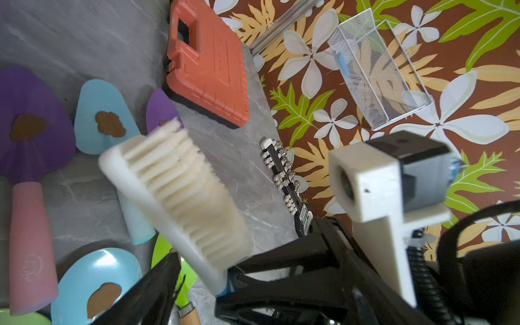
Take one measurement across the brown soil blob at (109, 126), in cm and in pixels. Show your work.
Real size ≈ 2.9 cm
Opposite edges: (107, 134), (114, 113)
Size in pixels = √((114 - 107)² + (134 - 113)²) = 22 px
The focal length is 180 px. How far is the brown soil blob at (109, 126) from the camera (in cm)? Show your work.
Depth = focal length · real size / size in pixels = 180 · 2.9 / 22 = 23.7 cm
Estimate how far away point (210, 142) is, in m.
0.387
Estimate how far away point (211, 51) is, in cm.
38.8
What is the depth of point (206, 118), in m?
0.398
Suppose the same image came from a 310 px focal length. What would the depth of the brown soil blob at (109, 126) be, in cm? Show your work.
Depth = focal length · real size / size in pixels = 310 · 2.9 / 22 = 40.9 cm
